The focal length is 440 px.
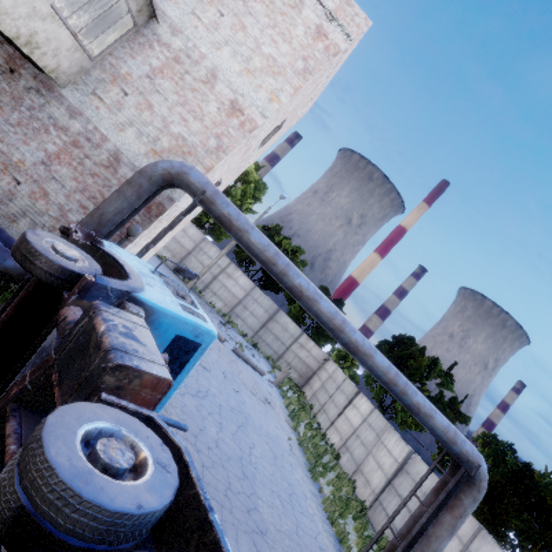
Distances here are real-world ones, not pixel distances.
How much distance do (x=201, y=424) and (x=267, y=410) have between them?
917 cm

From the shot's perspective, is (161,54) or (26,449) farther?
(161,54)

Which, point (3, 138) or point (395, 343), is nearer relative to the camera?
point (3, 138)

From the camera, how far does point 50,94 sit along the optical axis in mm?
11811

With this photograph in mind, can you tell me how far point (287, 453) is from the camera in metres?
20.2

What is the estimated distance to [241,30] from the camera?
39.9 ft

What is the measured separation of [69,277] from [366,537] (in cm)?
1627

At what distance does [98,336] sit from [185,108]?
8.64 metres

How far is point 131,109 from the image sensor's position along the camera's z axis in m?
12.1

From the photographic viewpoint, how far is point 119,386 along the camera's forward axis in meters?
5.18

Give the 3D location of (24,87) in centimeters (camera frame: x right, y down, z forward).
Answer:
(-634, -489, 1173)

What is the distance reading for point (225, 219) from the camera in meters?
10.5

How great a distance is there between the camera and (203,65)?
39.9ft

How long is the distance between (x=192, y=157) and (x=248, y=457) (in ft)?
33.5

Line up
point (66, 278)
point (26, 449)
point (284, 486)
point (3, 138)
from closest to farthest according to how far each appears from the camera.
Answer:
point (26, 449) < point (66, 278) < point (3, 138) < point (284, 486)

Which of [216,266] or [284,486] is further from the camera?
[216,266]

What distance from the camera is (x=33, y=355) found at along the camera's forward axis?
6954mm

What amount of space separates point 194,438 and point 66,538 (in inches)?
418

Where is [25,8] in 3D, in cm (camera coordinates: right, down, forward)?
(-461, -501, 838)

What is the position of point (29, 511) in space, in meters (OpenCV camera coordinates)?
(-1.71, 1.64, 3.63)

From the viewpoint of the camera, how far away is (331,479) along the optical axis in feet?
69.3

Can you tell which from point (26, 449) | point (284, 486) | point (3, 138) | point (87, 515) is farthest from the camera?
point (284, 486)

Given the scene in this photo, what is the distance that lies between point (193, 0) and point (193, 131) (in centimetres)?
367
